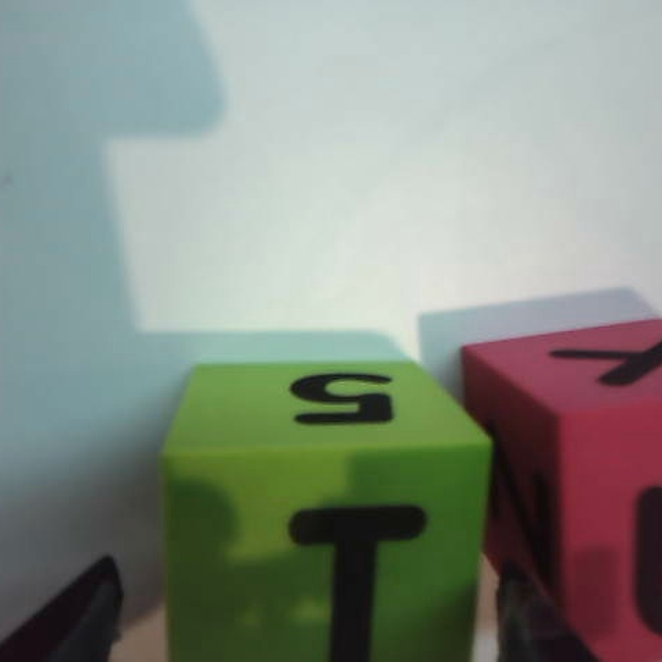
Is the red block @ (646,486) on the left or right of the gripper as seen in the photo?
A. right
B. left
A.

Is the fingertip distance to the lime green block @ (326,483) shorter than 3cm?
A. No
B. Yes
B.

